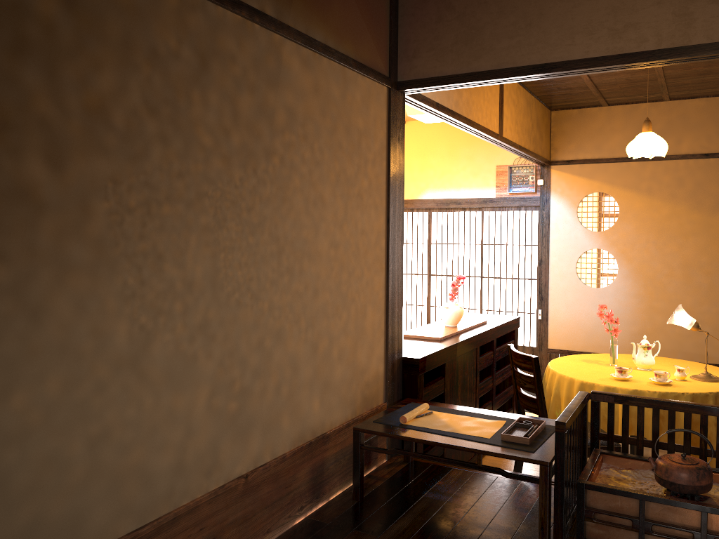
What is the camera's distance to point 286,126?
8.25 feet

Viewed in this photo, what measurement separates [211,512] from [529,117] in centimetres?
486

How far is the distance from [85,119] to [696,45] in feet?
8.11

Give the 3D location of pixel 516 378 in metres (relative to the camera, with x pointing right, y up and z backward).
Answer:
(0.99, -0.80, -3.92)

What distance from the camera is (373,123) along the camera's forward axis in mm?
3180

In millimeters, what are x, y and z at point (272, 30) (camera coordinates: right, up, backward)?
(-335, 855, -2407)

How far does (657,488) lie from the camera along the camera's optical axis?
2.37 m

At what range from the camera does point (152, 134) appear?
75.0 inches

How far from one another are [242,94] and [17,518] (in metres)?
1.50

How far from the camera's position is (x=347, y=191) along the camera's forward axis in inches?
117

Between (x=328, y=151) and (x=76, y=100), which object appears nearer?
(x=76, y=100)

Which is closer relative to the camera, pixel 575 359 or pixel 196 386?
pixel 196 386

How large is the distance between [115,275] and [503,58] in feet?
7.17

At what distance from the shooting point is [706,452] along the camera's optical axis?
266cm

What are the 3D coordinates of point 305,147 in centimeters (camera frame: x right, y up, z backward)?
(-23, 44, -264)

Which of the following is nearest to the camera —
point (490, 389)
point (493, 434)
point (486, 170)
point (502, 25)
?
point (493, 434)

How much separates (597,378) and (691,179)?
9.73ft

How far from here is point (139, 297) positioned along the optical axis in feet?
6.15

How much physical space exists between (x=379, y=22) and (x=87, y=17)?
5.96 feet

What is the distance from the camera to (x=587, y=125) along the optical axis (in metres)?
6.60

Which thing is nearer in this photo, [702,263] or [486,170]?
[702,263]

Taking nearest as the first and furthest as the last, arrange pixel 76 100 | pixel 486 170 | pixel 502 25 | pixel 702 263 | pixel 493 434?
1. pixel 76 100
2. pixel 493 434
3. pixel 502 25
4. pixel 702 263
5. pixel 486 170

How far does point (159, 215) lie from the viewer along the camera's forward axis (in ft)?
6.36
